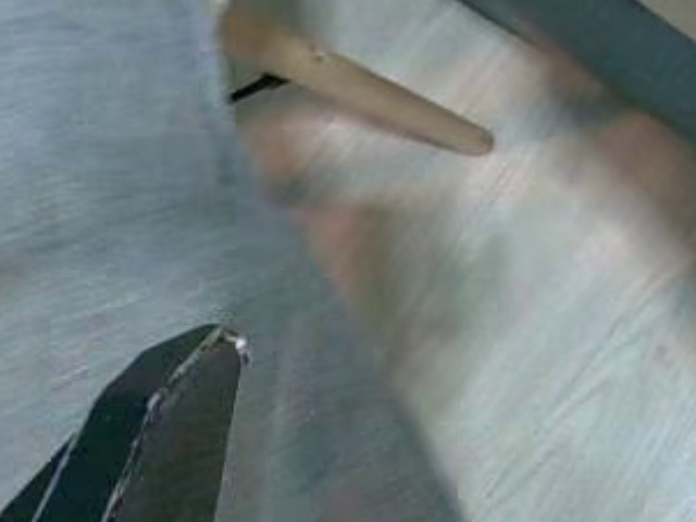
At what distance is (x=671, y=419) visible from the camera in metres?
0.62

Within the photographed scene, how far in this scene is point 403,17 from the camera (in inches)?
28.65

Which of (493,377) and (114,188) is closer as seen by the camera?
(114,188)

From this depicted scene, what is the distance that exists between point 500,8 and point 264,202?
511 millimetres

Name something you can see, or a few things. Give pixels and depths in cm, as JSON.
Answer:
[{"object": "wooden floor", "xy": [643, 451], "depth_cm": 62.6}]

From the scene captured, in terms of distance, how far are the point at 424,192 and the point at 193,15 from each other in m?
0.51

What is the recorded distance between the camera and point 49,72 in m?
0.17

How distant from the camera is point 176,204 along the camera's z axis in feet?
0.55

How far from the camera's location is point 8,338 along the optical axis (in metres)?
0.15

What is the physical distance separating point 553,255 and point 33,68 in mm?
525

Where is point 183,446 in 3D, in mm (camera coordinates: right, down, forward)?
(-16, 18, 96)

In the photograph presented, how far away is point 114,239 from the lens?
162 millimetres

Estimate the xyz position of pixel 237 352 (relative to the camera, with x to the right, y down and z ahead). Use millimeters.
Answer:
(-13, 11, 113)

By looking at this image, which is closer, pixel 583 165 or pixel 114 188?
pixel 114 188

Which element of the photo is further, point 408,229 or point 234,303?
point 408,229

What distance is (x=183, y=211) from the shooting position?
167mm

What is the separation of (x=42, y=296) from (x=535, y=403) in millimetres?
535

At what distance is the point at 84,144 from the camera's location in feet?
0.55
